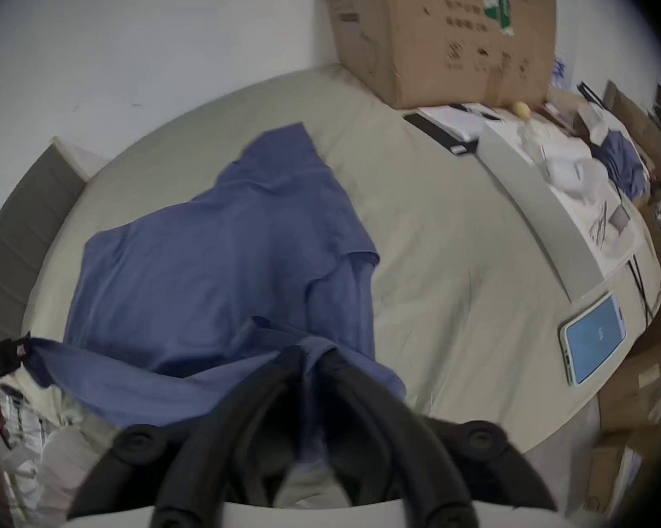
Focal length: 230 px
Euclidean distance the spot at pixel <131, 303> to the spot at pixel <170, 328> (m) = 0.105
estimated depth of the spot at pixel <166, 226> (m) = 0.315
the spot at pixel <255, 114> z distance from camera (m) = 0.505
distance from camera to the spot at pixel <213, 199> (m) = 0.323
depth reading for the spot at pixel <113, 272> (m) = 0.283
